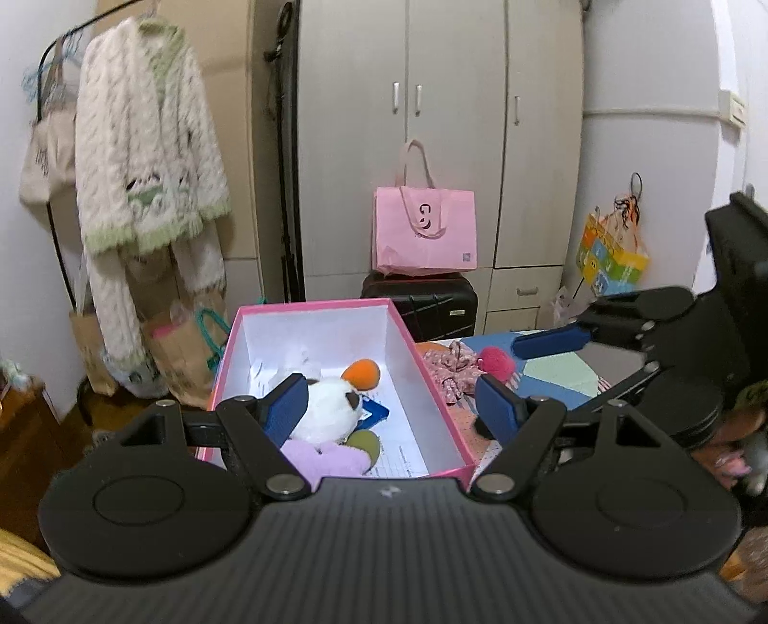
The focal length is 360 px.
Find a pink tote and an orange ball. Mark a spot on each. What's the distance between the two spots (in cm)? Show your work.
Pink tote: at (425, 230), depth ≈ 106.3 cm
Orange ball: at (364, 373), depth ≈ 45.1 cm
Gap across the image ≈ 32.9 cm
Depth gap = 106.3 - 45.1 = 61.2 cm
Distance = sqrt(gap across the image^2 + depth gap^2) = sqrt(32.9^2 + 61.2^2) = 69.5 cm
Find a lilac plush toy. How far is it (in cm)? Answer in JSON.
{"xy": [329, 460], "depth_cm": 29.0}
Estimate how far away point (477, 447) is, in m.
0.38
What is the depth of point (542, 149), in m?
1.12
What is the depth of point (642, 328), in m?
0.17
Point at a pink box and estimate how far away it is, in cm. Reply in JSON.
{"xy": [422, 443], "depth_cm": 35.6}
